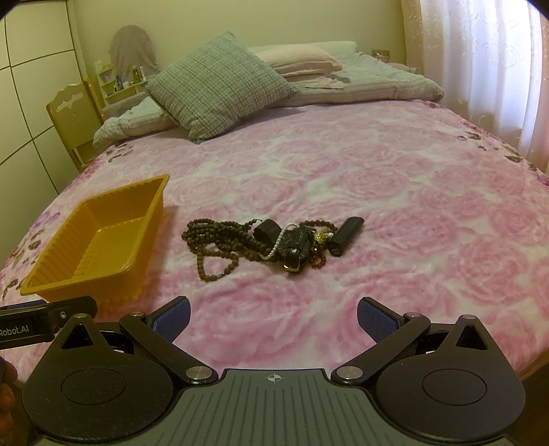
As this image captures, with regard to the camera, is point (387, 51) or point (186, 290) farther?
point (387, 51)

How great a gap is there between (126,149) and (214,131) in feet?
1.400

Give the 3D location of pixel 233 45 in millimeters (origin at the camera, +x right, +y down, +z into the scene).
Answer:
(-148, -706, 739)

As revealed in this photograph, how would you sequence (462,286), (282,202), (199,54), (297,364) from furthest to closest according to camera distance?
(199,54) > (282,202) > (462,286) > (297,364)

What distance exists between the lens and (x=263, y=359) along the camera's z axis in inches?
8.21

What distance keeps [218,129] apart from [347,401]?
0.803 m

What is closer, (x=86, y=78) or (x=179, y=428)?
(x=179, y=428)

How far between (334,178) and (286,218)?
14.6 centimetres

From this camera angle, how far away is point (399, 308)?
0.738ft

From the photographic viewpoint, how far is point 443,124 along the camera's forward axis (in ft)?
2.089

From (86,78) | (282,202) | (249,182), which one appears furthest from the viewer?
(86,78)

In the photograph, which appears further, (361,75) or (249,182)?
(361,75)

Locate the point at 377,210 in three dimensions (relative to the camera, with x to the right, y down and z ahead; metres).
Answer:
(0.159, -0.041, 0.370)

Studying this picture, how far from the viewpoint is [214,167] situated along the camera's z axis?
571 millimetres

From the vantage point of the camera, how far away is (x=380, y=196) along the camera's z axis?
1.301ft

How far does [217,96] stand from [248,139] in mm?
200

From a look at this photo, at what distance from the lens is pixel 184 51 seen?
63.13 inches

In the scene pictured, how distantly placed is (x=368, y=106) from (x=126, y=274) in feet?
3.116

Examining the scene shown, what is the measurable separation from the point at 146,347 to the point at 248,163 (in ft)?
1.768

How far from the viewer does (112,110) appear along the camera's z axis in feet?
5.306

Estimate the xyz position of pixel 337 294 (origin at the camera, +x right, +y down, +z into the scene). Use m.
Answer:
(0.067, 0.059, 0.256)

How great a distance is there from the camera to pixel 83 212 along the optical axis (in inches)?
15.86

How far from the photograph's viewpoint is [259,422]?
42mm
